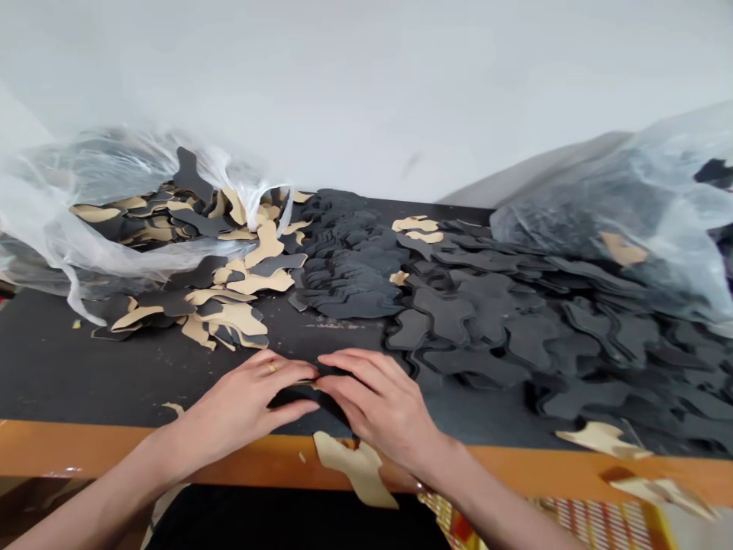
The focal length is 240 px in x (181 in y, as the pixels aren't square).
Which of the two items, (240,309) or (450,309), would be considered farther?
(450,309)

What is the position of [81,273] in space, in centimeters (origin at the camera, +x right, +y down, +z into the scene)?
(-32.3, -0.4, 20.2)

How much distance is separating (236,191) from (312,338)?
292mm

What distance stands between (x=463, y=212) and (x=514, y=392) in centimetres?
46.0

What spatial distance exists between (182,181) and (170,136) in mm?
79

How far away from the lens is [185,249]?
270 mm

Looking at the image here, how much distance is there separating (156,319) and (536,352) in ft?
1.441

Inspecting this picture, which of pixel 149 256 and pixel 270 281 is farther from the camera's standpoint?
pixel 270 281

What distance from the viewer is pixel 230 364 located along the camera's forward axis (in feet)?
0.836

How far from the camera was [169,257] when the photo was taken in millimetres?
247

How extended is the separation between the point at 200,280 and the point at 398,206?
0.448 metres

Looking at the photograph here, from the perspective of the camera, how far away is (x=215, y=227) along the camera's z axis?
311mm

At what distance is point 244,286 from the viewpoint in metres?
0.289

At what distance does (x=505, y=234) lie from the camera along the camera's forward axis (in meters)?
0.540

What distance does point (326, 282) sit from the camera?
33.9 cm

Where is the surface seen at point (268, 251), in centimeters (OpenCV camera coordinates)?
(-13.9, -4.5, 32.0)

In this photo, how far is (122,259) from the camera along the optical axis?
7.70 inches

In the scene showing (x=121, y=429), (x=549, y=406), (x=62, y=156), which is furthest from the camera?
(x=549, y=406)

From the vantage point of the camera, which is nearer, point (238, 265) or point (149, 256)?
point (149, 256)

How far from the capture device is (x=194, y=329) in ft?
0.798

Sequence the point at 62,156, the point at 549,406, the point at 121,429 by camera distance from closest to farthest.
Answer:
1. the point at 121,429
2. the point at 62,156
3. the point at 549,406

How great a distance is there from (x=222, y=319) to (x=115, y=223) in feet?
0.604

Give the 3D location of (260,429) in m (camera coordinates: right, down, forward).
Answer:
(-0.091, 0.181, 0.190)
